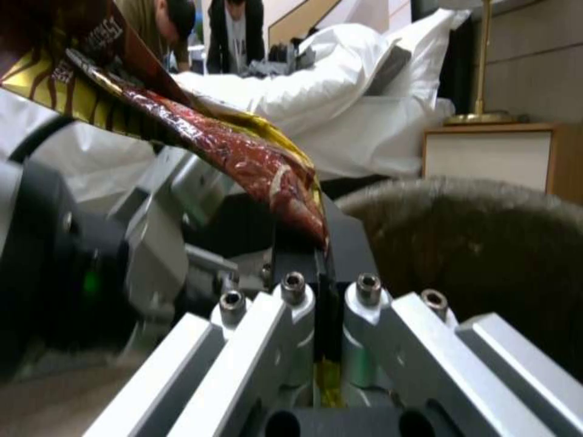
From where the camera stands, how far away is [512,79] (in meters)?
1.061

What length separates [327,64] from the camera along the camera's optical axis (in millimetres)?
893

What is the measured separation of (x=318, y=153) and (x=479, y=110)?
0.596 m

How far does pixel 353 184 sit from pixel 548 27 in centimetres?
74.7

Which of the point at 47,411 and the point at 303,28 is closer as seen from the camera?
the point at 47,411

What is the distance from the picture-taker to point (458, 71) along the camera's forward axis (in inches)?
46.56

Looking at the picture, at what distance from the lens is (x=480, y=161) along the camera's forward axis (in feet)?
2.961

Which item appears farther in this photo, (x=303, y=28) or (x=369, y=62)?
(x=303, y=28)

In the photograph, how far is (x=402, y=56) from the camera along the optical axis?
1118 mm

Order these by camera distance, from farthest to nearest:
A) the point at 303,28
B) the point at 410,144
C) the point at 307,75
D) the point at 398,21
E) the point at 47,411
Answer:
the point at 303,28 > the point at 398,21 > the point at 410,144 > the point at 307,75 > the point at 47,411

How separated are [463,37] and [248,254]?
105.6 cm

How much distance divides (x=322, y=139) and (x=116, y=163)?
0.533 meters

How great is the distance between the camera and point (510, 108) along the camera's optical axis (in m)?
1.080

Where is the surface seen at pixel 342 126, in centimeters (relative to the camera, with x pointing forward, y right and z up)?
(90.4, 15.0, 21.2)

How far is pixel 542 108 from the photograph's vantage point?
1001 mm

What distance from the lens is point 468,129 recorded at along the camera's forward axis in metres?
0.919

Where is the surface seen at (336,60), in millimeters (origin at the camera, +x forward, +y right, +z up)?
(913, 133, 368)

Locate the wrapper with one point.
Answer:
[243,158]

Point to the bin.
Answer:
[485, 243]
